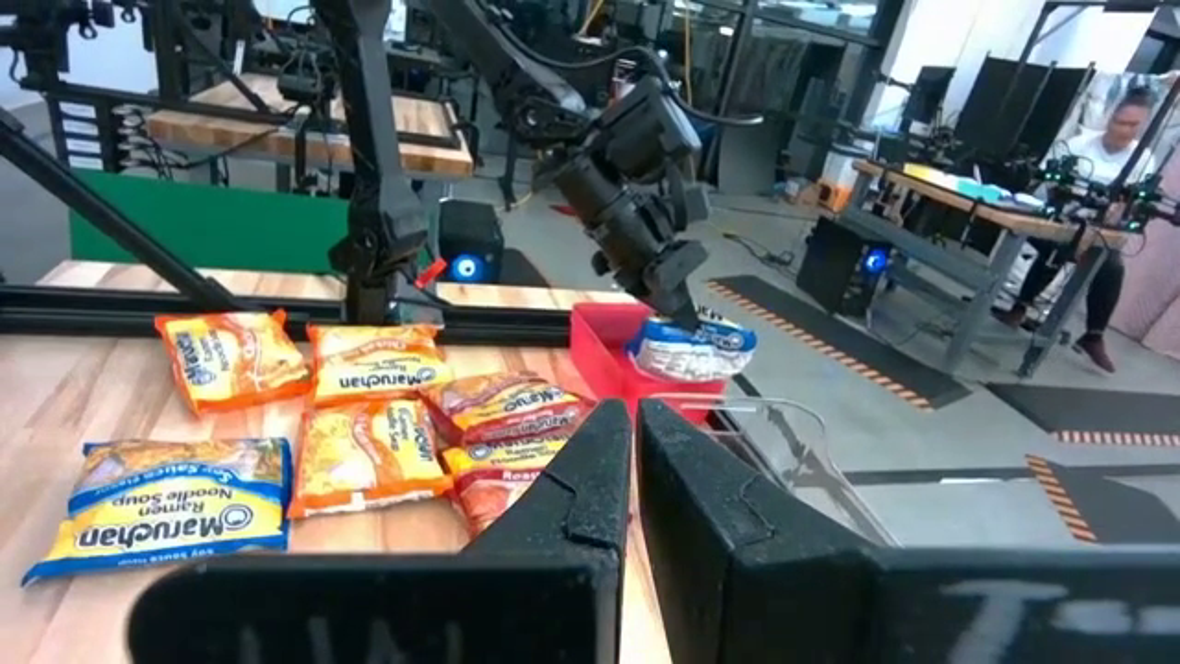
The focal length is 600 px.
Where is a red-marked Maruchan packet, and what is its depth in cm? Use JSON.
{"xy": [502, 406], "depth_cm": 56.2}
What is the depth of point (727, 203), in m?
5.555
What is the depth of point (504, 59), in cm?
53.0
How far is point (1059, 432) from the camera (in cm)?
275.4
